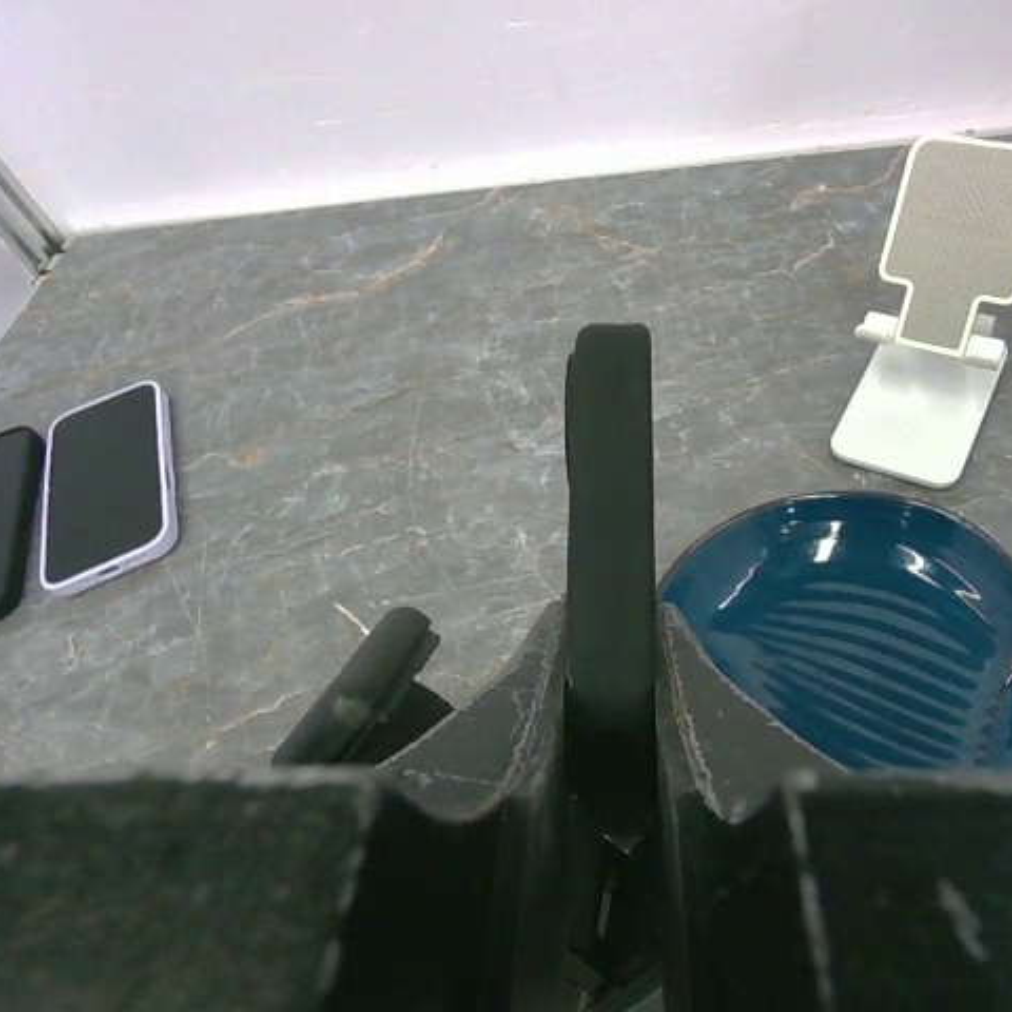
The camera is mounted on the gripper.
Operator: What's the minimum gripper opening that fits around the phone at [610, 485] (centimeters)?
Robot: 1.2 centimeters
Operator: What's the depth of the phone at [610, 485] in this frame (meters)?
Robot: 0.116 meters
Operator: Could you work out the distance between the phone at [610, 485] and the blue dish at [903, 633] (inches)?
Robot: 10.7 inches
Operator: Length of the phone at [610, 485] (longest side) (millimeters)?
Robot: 74 millimeters
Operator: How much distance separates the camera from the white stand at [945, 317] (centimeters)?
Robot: 39.1 centimeters
